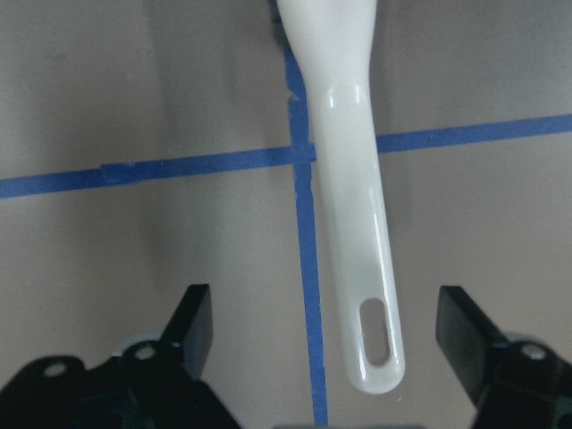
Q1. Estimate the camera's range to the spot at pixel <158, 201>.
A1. 22 cm

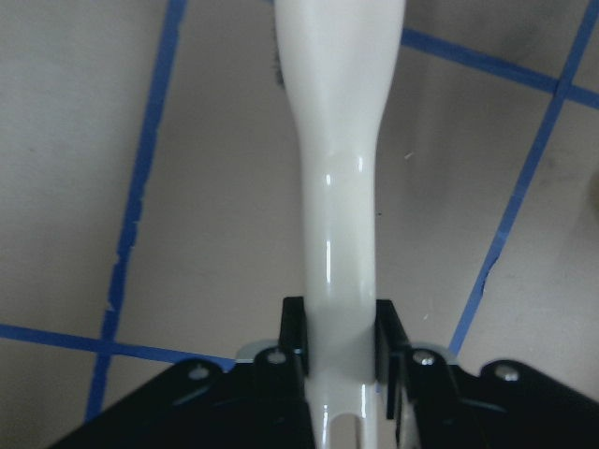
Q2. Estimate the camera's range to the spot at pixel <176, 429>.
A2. 9 cm

